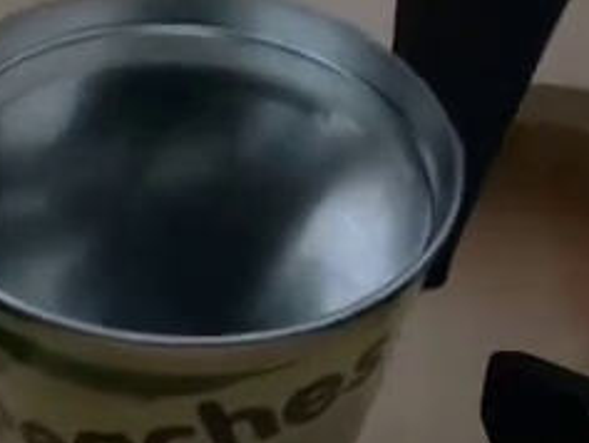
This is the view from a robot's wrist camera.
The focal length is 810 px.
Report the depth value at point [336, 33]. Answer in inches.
Roughly 4.5 in.
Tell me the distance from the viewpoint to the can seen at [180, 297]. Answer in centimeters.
Roughly 9.1 cm.
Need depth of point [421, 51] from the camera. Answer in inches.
Roughly 4.7 in.
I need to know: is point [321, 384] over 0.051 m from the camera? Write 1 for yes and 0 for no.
1
